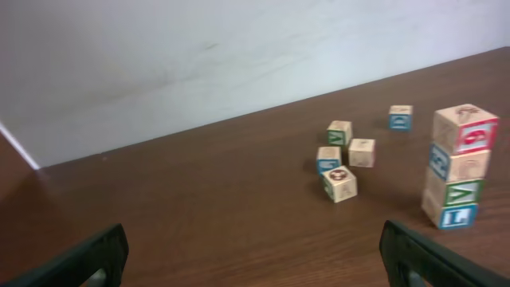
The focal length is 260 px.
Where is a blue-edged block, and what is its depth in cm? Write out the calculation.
Position in the image: (457, 215)
Edge pixels: (440, 219), (476, 214)
Apparent size = sqrt((476 - 440)^2 + (219 - 214)^2) = 36 px
Actual size ≈ 3.3 cm
Depth = focal length * actual size / apparent size = 260 * 3.3 / 36 = 23.8 cm
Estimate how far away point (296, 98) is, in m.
0.630
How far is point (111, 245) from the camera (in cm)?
8.4
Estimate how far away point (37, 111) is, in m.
0.590
